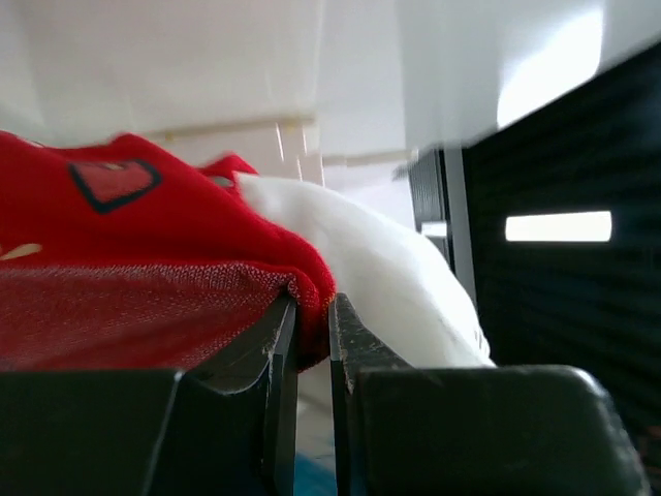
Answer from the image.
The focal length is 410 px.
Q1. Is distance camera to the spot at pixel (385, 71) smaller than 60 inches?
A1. yes

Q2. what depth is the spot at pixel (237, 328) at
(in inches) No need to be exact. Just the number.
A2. 6

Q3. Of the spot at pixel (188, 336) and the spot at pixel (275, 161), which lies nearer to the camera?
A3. spot at pixel (188, 336)

